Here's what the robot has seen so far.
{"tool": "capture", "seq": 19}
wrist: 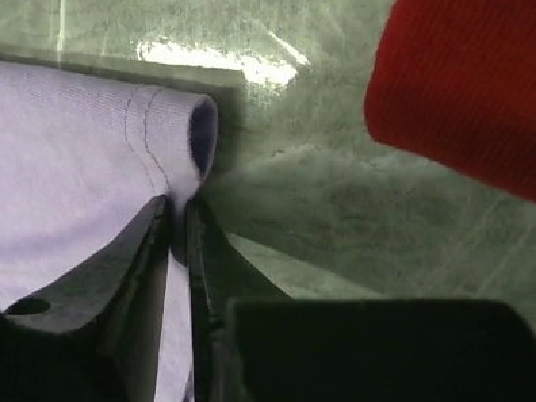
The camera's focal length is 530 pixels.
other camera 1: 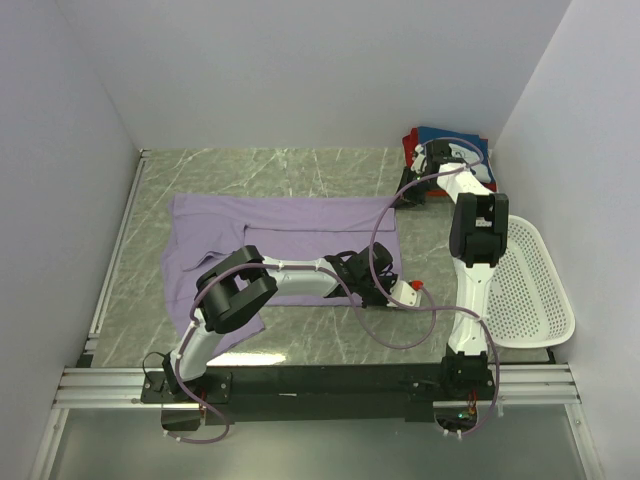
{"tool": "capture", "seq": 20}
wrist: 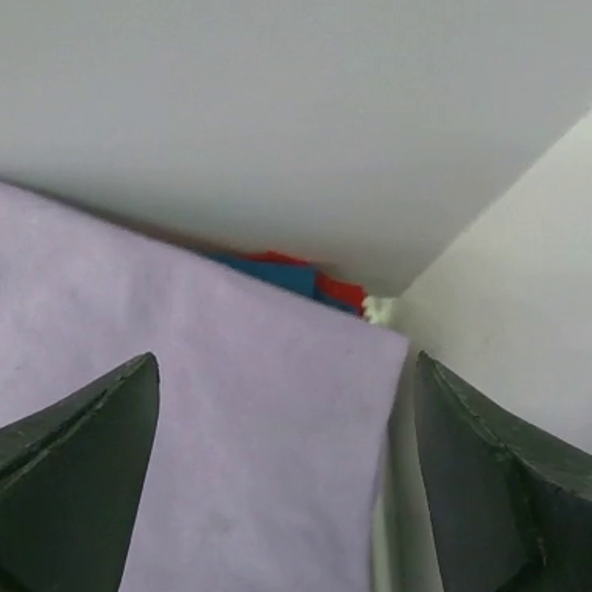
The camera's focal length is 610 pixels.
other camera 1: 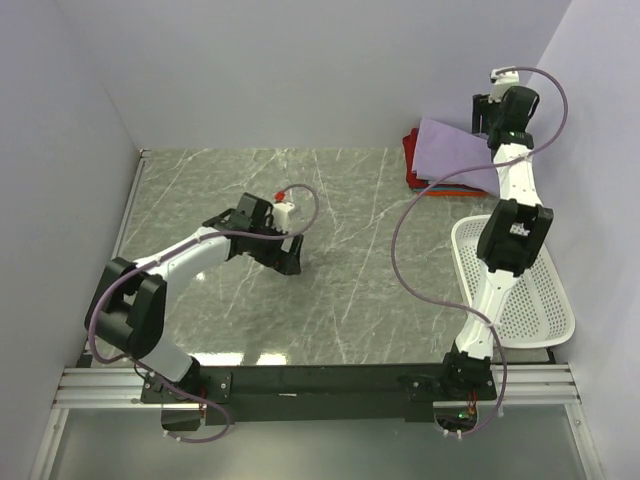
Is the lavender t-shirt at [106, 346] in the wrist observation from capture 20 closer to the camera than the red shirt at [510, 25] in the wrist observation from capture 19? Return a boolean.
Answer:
False
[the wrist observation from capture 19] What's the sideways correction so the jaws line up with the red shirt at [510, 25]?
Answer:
Right: 36 millimetres.
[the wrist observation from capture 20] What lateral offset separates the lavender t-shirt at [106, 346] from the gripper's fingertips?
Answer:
Left: 85 millimetres.
